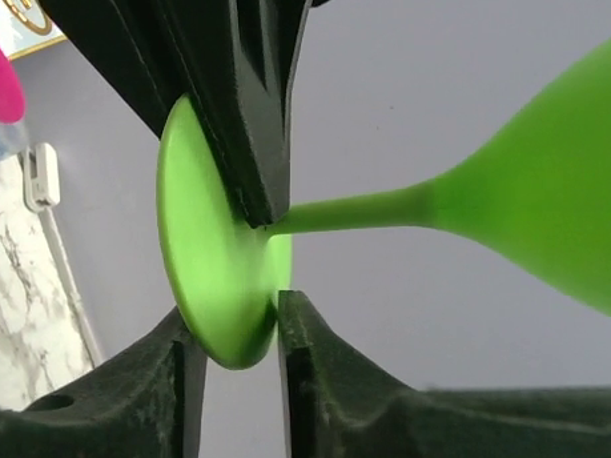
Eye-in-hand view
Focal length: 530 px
**Question:** Need to know if the surface at x=321, y=80 is further from the camera than the surface at x=607, y=88.
[A] No [B] Yes
**Answer:** B

**Question:** What's the camera depth reading for the surface at x=390, y=346?
[A] 0.170 m [B] 0.268 m [C] 0.422 m [D] 0.666 m
**Answer:** D

**Question:** Tell me the distance from the camera to the surface at x=333, y=31.
[A] 1.373 m [B] 0.683 m
**Answer:** B

**Question:** Find the difference in distance from the camera, the surface at x=562, y=32 versus the surface at x=533, y=200.
[A] 0.376 m [B] 0.537 m [C] 0.767 m
**Answer:** B

**Question:** The surface at x=569, y=5 — depth?
[A] 1.028 m [B] 0.642 m
**Answer:** B

**Question:** Give me the direct distance from the surface at x=533, y=200 to the surface at x=607, y=88.
**Answer:** 0.023 m.

**Question:** what is distance between the surface at x=562, y=32 and the surface at x=321, y=80
[A] 0.177 m [B] 0.290 m
**Answer:** B

**Question:** Please estimate how far the surface at x=569, y=5 lies from the surface at x=333, y=31.
[A] 0.196 m [B] 0.279 m [C] 0.399 m [D] 0.137 m
**Answer:** B

